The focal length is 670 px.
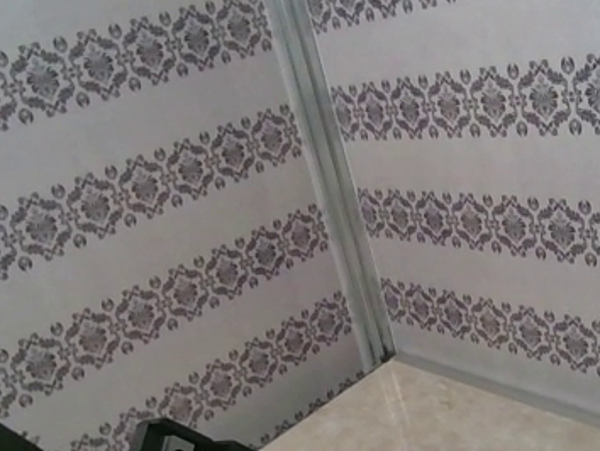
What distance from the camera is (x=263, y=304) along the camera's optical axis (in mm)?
883

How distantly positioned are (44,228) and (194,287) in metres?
0.18

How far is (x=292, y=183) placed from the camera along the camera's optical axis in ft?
2.93

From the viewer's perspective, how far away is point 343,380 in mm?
969

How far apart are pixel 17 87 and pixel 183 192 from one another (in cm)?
20.3

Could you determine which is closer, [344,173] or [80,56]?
[80,56]

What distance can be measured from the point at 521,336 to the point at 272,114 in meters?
0.41

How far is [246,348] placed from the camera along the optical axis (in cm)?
87.2

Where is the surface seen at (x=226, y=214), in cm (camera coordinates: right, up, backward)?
(-8.9, 1.2, -84.1)

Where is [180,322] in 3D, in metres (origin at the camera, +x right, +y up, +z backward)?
(-0.144, -0.119, -0.816)

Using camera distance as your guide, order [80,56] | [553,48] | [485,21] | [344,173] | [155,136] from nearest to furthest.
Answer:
1. [553,48]
2. [485,21]
3. [80,56]
4. [155,136]
5. [344,173]

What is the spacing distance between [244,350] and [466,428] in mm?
305

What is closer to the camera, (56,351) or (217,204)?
(56,351)

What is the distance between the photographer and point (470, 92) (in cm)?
69.6

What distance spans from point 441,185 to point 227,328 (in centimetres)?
32.1

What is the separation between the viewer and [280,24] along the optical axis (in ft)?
2.79

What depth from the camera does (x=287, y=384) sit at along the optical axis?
913mm

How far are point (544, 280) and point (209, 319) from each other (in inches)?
15.98

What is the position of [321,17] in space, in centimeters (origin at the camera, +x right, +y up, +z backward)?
(2.8, 24.9, -83.9)

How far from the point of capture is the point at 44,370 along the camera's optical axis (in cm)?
72.9

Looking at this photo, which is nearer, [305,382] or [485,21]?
[485,21]

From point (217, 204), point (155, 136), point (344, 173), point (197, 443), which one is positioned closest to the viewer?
point (197, 443)

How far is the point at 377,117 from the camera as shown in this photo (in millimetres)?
826
